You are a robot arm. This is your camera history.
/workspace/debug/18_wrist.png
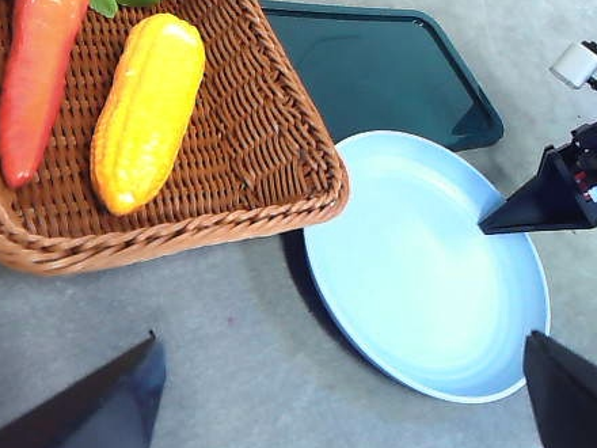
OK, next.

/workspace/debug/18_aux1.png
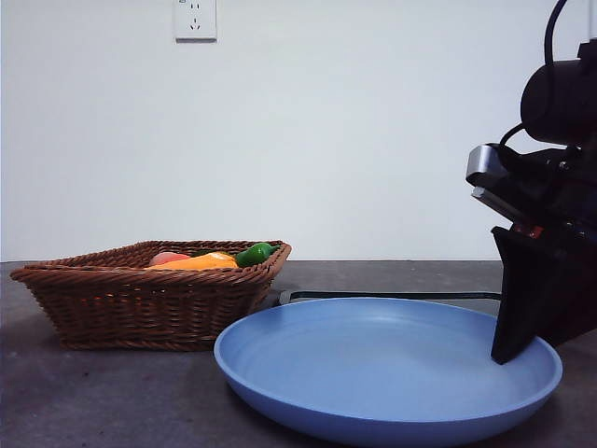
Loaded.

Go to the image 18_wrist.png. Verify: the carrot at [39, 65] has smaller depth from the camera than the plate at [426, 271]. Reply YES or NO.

YES

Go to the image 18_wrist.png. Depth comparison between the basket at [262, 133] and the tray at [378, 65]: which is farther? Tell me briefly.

It's the tray.

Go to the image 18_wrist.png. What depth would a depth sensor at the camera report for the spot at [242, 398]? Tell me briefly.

Maybe 333 mm.

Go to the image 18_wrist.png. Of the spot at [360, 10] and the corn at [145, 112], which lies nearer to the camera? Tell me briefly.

The corn at [145, 112] sits closer.

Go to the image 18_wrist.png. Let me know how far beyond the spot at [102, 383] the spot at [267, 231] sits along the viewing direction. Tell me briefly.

By about 225 mm.

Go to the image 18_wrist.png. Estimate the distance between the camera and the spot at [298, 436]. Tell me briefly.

Looks like 336 mm.

